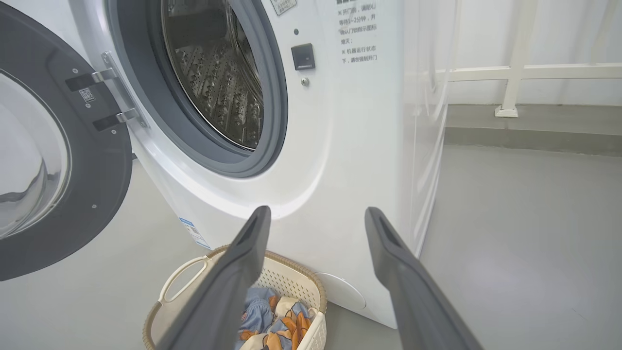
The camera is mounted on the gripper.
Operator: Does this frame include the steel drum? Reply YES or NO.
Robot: YES
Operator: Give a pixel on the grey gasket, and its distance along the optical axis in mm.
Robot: (x=274, y=121), 293 mm
